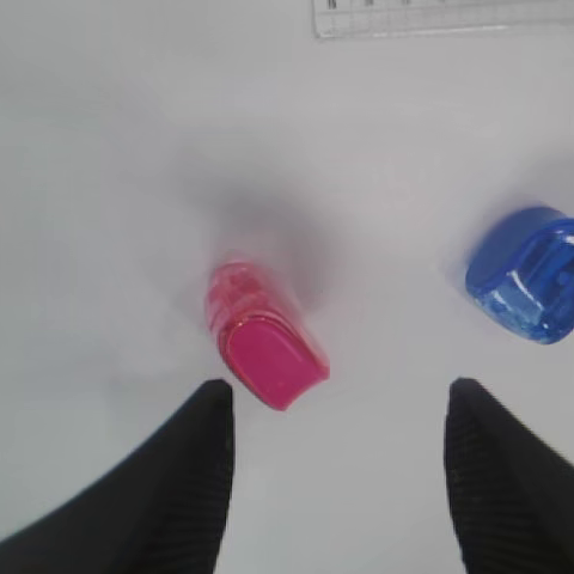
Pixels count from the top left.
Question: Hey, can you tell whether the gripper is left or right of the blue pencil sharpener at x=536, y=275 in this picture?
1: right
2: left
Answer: 2

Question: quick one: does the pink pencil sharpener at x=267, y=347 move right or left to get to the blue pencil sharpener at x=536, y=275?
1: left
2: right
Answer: 2

